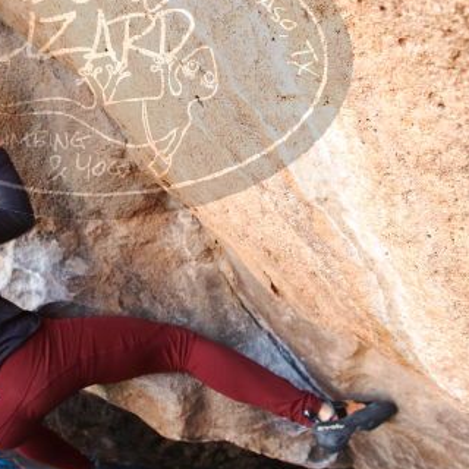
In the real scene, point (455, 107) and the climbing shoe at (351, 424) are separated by 1.04m, point to point.
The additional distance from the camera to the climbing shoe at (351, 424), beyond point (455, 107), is 0.85m.
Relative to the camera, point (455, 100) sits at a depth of 1.27m.
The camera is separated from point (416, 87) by 1.30m.
